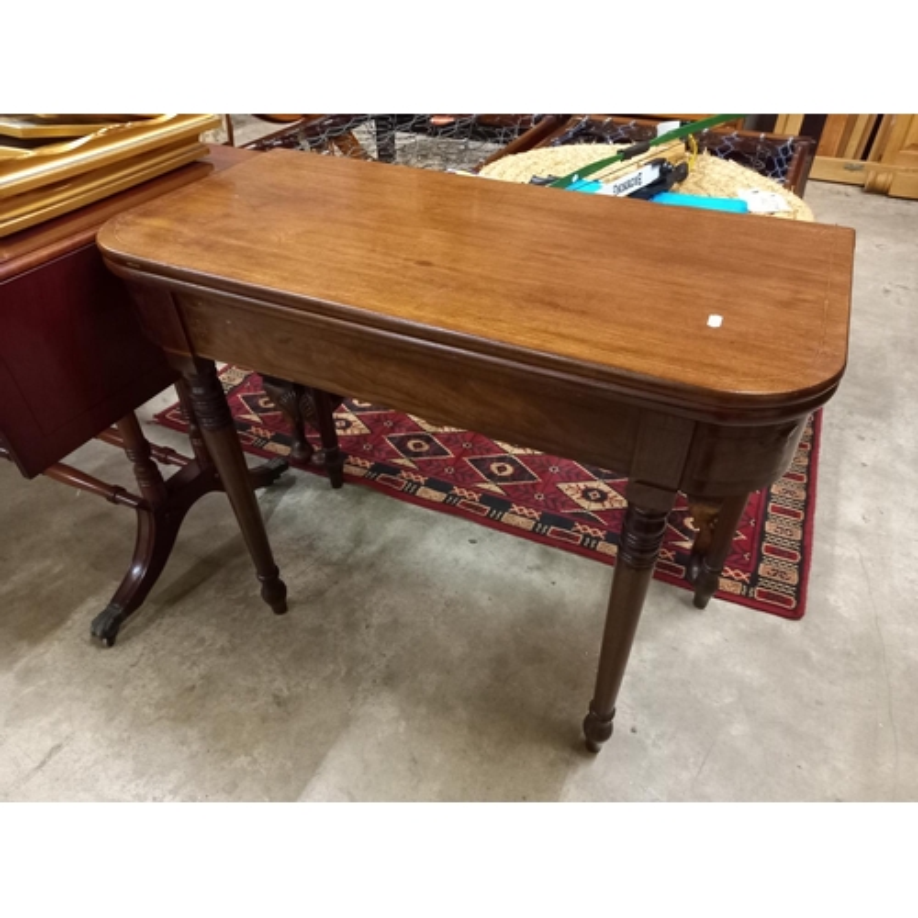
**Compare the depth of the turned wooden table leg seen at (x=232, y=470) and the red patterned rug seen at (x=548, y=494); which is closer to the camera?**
The turned wooden table leg.

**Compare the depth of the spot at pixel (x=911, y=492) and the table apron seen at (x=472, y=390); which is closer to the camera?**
The table apron seen at (x=472, y=390).

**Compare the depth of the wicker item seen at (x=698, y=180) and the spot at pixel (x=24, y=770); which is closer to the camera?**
The spot at pixel (x=24, y=770).

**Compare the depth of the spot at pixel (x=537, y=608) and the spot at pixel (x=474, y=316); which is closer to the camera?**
The spot at pixel (x=474, y=316).

